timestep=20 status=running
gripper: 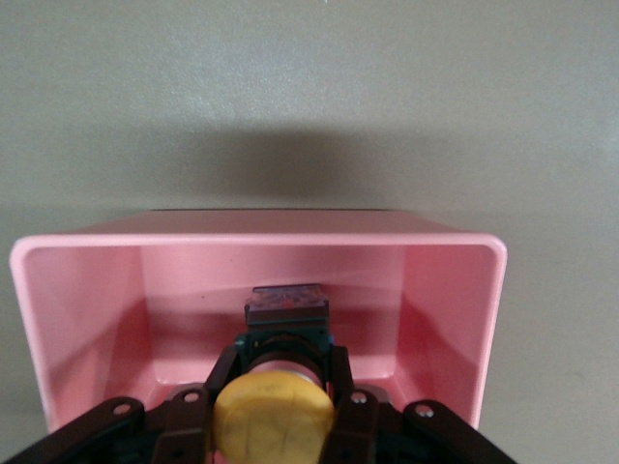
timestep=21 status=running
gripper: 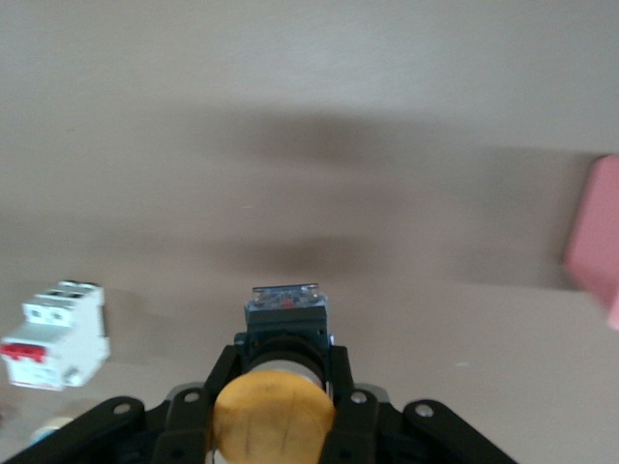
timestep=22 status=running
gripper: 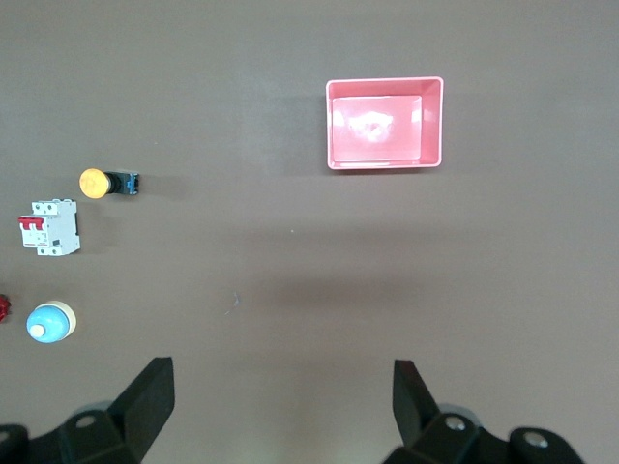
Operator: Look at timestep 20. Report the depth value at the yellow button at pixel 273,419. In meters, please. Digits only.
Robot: 0.109
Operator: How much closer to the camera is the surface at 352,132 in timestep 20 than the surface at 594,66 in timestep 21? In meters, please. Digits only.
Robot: 0.082
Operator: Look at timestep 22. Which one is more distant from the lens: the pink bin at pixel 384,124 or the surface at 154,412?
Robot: pink bin at pixel 384,124
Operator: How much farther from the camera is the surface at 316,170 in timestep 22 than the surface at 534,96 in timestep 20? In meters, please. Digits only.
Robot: 0.376
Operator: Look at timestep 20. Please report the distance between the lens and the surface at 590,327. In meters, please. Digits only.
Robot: 0.209
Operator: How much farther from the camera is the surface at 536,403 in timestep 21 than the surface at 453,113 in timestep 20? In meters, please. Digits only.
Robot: 0.175
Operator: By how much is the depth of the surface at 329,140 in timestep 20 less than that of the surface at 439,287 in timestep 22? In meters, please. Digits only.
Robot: 0.404
